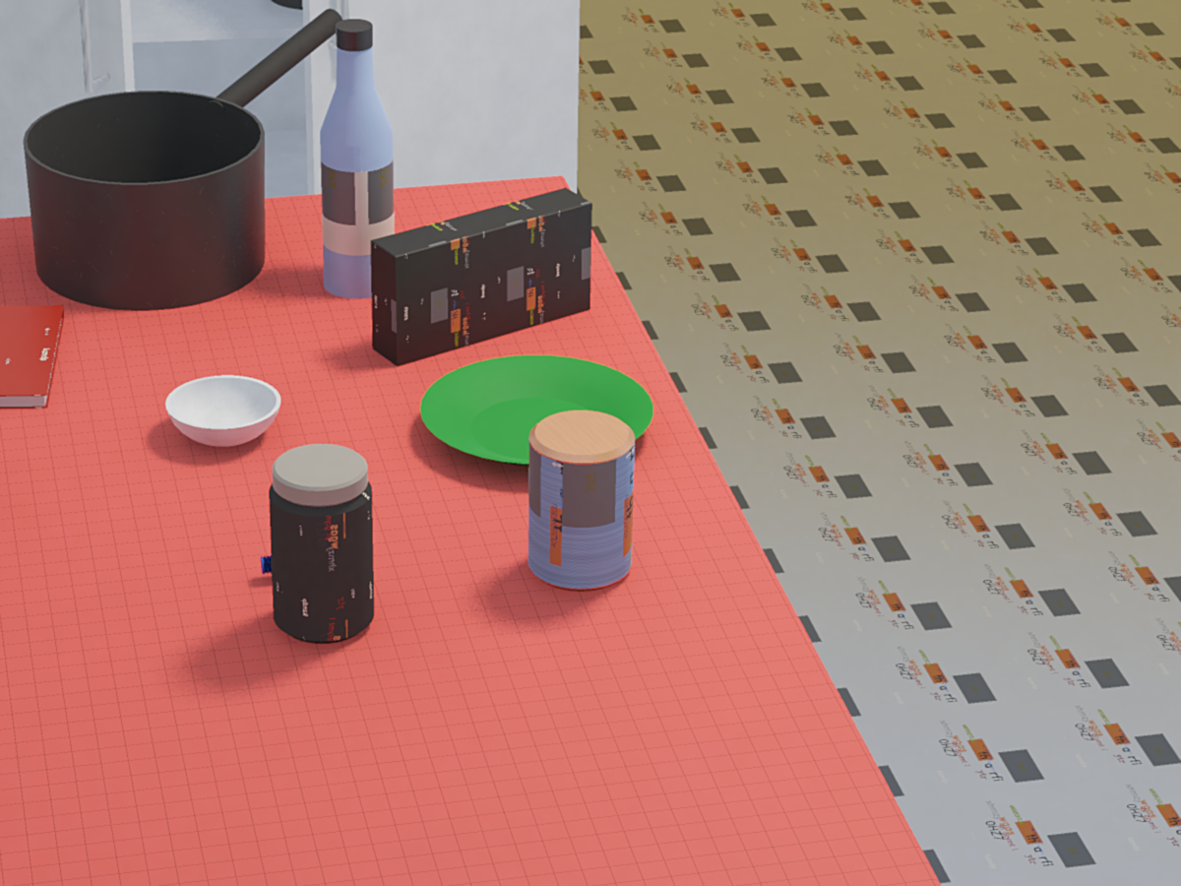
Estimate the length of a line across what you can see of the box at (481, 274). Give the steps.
Physical size ≈ 10.5 cm
Opposite edges: (465, 215), (498, 336)
Size in pixels = √((498 − 465)² + (336 − 215)²) = 125 px
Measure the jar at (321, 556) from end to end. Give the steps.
Physical size ≈ 13.6 cm
Opposite edges: (319, 444), (323, 643)
Size in pixels = √((323 − 319)² + (643 − 444)²) = 199 px
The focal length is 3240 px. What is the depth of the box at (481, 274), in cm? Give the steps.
Depth = focal length × physical size / size in pixels = 3240 × 10.5 / 125 = 272.2 cm
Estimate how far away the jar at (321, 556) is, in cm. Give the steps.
Depth = focal length × physical size / size in pixels = 3240 × 13.6 / 199 = 221.4 cm
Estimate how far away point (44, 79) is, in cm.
386.6
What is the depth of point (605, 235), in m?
4.855
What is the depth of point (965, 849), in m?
3.489
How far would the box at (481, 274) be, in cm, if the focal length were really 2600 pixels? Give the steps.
Depth = focal length × physical size / size in pixels = 2600 × 10.5 / 125 = 218.4 cm
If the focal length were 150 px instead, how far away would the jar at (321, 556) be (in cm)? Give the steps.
Depth = focal length × physical size / size in pixels = 150 × 13.6 / 199 = 10.3 cm
